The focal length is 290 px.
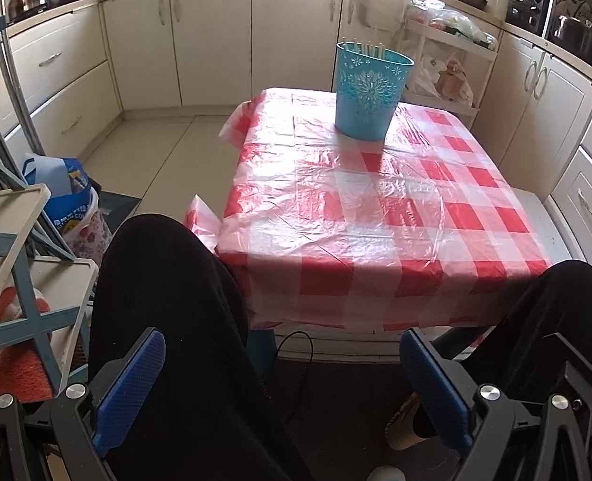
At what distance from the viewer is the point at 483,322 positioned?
1.245 ft

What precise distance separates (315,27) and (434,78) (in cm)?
53.8

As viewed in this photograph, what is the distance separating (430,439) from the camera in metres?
0.534

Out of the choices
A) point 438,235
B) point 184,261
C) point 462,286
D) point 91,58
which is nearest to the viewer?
point 184,261

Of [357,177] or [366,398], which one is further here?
[366,398]

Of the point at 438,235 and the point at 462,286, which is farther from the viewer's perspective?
the point at 438,235

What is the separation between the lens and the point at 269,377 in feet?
2.038

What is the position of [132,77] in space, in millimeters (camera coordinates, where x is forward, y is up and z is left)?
(1164, 860, 835)

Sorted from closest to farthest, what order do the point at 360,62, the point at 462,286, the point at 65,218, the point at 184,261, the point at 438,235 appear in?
the point at 184,261 → the point at 462,286 → the point at 438,235 → the point at 360,62 → the point at 65,218

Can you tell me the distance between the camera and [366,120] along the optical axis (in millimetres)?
468

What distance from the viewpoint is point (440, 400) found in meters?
0.073

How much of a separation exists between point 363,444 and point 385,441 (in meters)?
0.056

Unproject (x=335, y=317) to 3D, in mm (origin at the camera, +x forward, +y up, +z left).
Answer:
(355, -96, -50)

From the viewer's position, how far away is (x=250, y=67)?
1.169 meters

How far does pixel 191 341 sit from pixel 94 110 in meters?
1.447

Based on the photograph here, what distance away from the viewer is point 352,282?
317 millimetres

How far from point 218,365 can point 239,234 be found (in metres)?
0.158

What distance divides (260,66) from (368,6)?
0.574 meters

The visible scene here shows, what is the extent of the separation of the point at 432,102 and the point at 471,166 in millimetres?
673

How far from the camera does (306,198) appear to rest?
0.374 metres

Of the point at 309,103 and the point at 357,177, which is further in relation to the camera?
the point at 309,103

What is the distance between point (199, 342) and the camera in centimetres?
19.6

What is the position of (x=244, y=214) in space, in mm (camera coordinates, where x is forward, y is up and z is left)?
(341, 31, 61)
